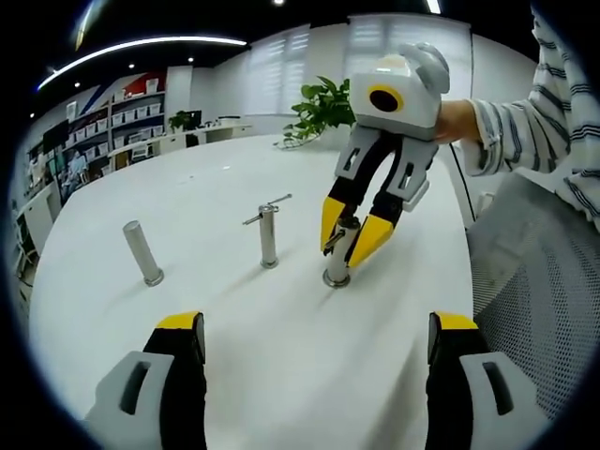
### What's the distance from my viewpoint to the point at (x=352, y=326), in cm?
The depth is 14.4 cm.

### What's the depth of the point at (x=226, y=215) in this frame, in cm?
Looks like 27.4 cm.

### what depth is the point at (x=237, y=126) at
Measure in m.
About 2.694 m from the camera.

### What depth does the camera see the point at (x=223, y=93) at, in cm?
About 357.0 cm.

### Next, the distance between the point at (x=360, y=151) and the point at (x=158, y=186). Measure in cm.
It comes to 46.2 cm.

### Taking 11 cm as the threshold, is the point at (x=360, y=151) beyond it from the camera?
yes

